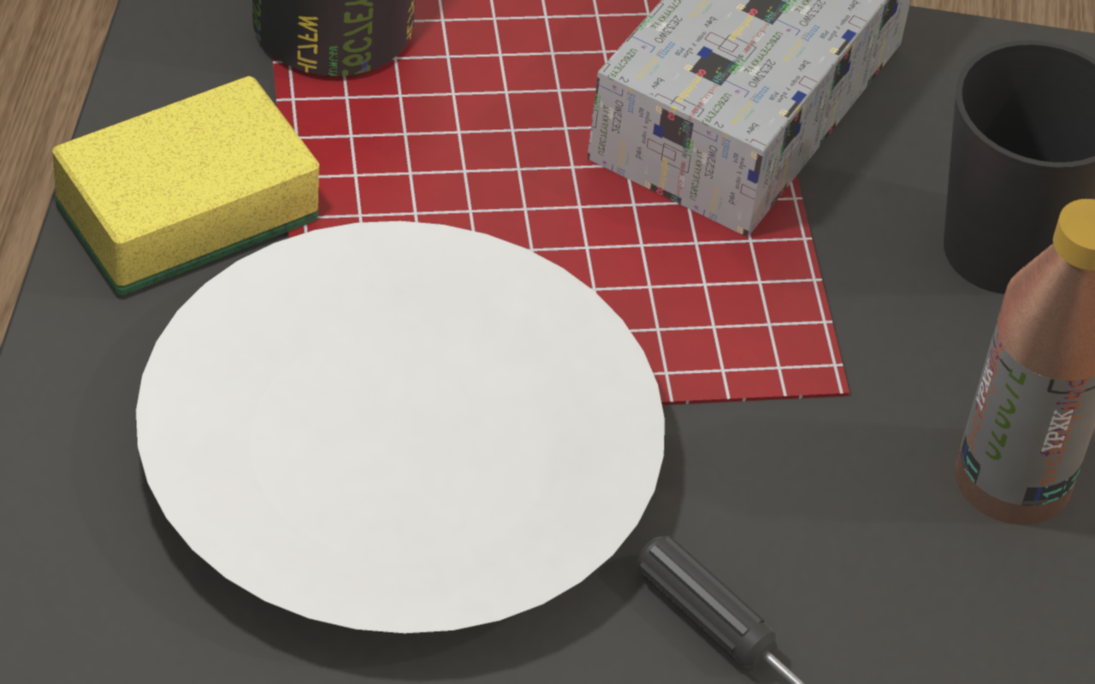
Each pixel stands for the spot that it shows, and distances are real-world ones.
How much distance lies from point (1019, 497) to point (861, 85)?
0.927 feet

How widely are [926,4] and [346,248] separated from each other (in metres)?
1.195

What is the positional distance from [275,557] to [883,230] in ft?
1.238

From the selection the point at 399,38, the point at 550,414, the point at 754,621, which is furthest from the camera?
the point at 399,38

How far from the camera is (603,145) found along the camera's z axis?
1.523m

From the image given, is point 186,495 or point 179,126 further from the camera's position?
point 179,126

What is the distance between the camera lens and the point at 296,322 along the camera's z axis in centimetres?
143.9

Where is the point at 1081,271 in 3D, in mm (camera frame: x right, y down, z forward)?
(231, -31, 1294)

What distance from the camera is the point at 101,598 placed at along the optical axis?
1340mm

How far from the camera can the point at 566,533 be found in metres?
1.363

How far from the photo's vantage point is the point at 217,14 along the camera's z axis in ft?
5.214

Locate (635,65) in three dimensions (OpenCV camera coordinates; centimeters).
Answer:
(4.4, -13.8, 149.3)

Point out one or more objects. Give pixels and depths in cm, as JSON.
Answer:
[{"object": "plate", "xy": [400, 427], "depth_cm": 140.8}, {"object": "sponge", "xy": [186, 185], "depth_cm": 144.8}]

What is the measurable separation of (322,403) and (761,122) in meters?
0.260

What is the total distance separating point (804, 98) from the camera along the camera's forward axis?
1487 millimetres

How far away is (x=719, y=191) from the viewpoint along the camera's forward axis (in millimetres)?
1498

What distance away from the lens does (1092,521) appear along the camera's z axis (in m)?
1.412

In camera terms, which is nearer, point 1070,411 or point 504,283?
point 1070,411
